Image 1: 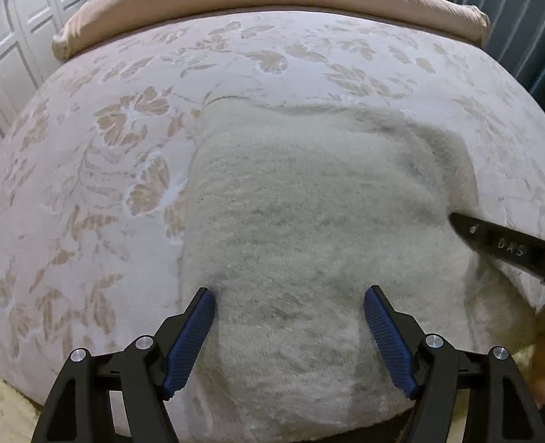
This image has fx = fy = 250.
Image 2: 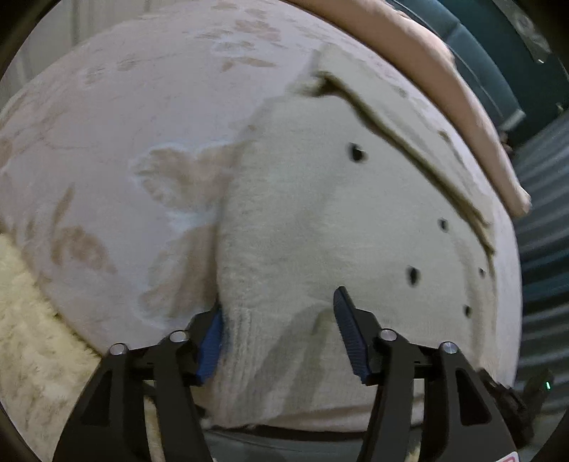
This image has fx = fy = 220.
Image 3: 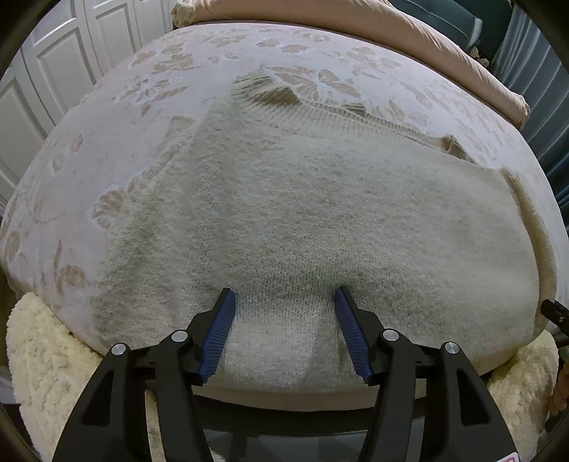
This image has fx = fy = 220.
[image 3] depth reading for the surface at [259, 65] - 0.28 meters
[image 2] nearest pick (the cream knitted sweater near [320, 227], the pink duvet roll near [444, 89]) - the cream knitted sweater
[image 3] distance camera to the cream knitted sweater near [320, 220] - 0.13 meters
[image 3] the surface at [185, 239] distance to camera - 0.12 meters
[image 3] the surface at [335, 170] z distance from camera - 0.15 meters
